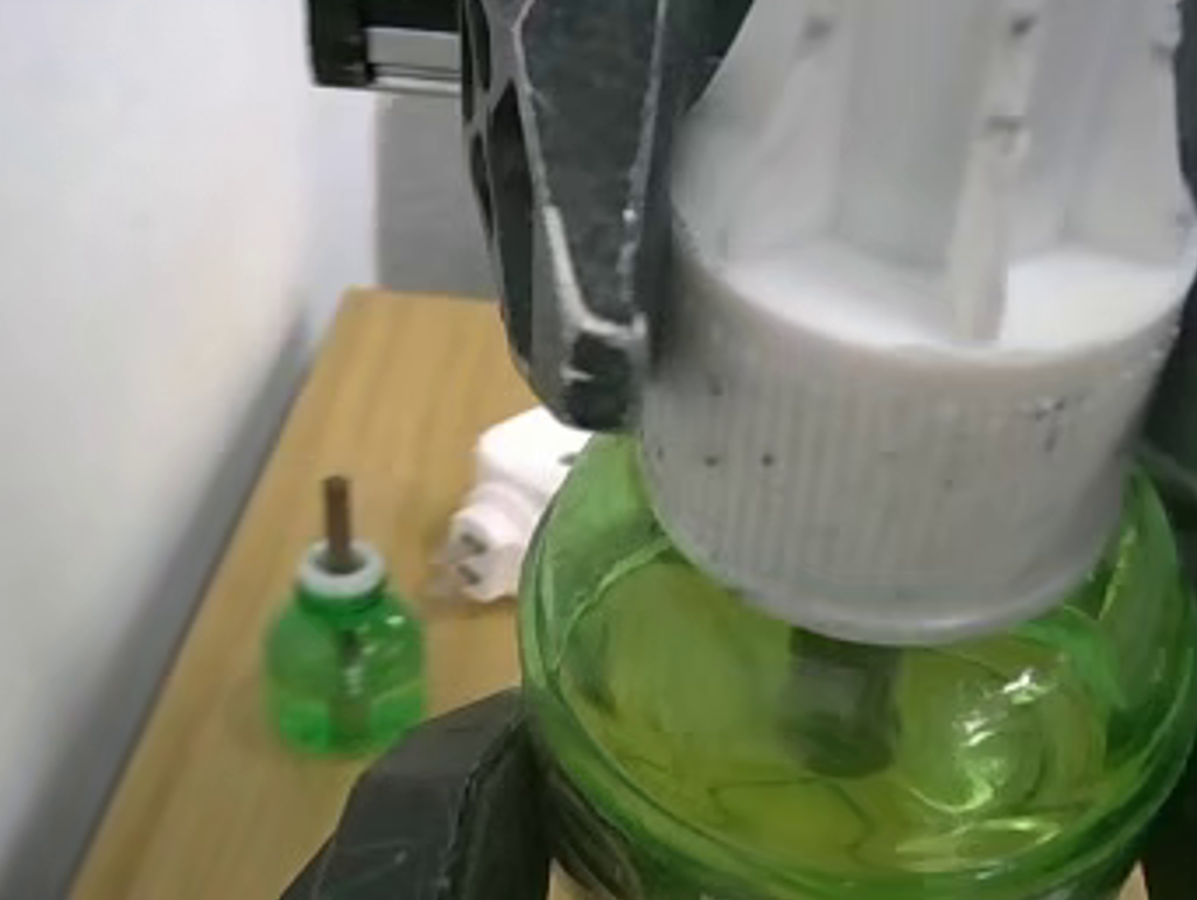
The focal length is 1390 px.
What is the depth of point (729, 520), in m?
0.06
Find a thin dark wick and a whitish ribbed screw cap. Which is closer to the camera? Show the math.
Thin dark wick: pixel (348, 660), depth ≈ 34.8 cm
Whitish ribbed screw cap: pixel (922, 464), depth ≈ 5.9 cm
Compare the depths: 5.9 < 34.8
Closer: whitish ribbed screw cap
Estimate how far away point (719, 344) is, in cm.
6.2
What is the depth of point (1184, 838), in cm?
8.4
